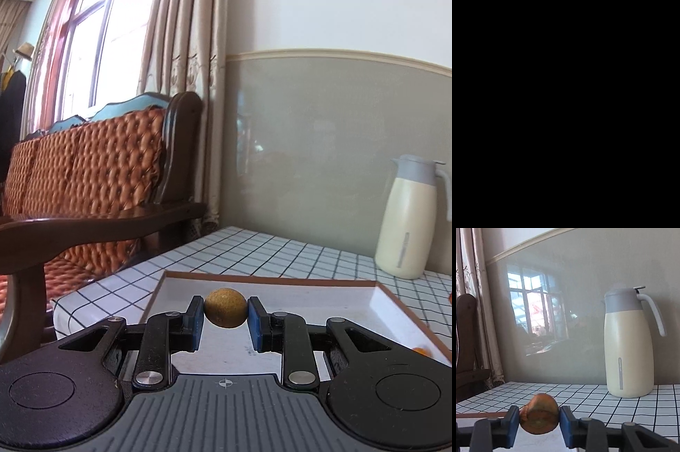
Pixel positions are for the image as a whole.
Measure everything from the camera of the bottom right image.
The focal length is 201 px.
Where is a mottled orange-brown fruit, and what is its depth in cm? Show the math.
Location: (540, 417)
Endpoints: (525, 430), (555, 401)
Apparent span = sqrt((555 - 525)**2 + (430 - 401)**2) = 42 px
Physical span ~ 2.7 cm
Distance from the camera = focal length * physical span / apparent span = 201 * 2.7 / 42 = 12.9 cm
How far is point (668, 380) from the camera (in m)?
0.522
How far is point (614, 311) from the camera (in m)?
0.464
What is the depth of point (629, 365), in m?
0.454
